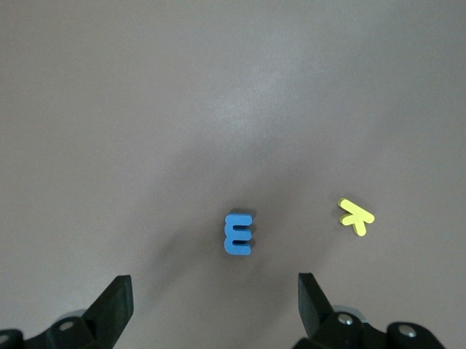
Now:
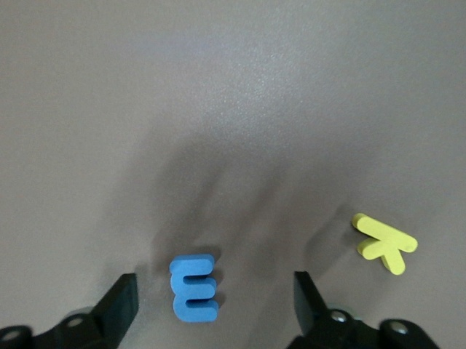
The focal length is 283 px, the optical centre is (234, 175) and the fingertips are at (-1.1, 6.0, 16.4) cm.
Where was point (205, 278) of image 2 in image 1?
[245, 228]
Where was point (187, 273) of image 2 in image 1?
[235, 223]
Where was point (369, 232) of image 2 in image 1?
[347, 209]
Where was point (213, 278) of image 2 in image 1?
[249, 229]
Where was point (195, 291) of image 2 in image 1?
[239, 235]
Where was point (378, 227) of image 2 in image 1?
[353, 207]
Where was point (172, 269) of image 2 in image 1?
[226, 220]
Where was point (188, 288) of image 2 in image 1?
[235, 233]
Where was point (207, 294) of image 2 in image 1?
[246, 237]
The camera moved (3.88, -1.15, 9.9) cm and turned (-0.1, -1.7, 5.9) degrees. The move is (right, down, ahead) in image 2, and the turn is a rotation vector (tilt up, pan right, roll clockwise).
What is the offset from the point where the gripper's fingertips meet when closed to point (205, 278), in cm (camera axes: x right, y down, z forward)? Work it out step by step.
In image 1: (245, 228)
Lens distortion: small
Corrected for the turn = (245, 228) rotated by (0.1, 1.7, -5.9) degrees = (259, 226)
Disparity in x = 259 - 205 = 54 px
Pixels from centre = 259 - 234 = 25 px
Depth = (focal length * move right - pixels from centre * move ahead) / disparity = (283 * 3.88 - 25 * 9.9) / 54 = (1098.04 - 247.5) / 54 = 850.54 / 54 = 15.8 cm
Right of the camera = (x - centre x) * depth / focal length = (205 - 234) * 15.8 / 283 = -1.6 cm
Down from the camera = (y - centre y) * depth / focal length = (278 - 175) * 15.8 / 283 = 5.8 cm
Offset = (right, down, depth) - fingertips = (-1.6, 5.8, 15.8) - (-1.1, 6.0, 16.4) = (-0.5, -0.2, -0.6) cm
If I closed now, would that point be between the fingertips? yes
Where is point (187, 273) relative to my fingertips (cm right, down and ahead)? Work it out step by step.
In image 1: (235, 223)
Lens distortion: small
Corrected for the turn = (235, 223) rotated by (0.1, 1.7, -5.9) degrees = (248, 222)
Disparity in x = 248 - 187 = 61 px
Pixels from centre = 248 - 234 = 14 px
Depth = (focal length * move right - pixels from centre * move ahead) / disparity = (283 * 3.88 - 14 * 9.9) / 61 = (1098.04 - 138.6) / 61 = 959.44 / 61 = 15.7 cm
Right of the camera = (x - centre x) * depth / focal length = (187 - 234) * 15.7 / 283 = -2.6 cm
Down from the camera = (y - centre y) * depth / focal length = (273 - 175) * 15.7 / 283 = 5.4 cm
Offset = (right, down, depth) - fingertips = (-2.6, 5.4, 15.7) - (-1.1, 6.0, 16.4) = (-1.5, -0.6, -0.7) cm
If I closed now, would that point be between the fingertips? yes
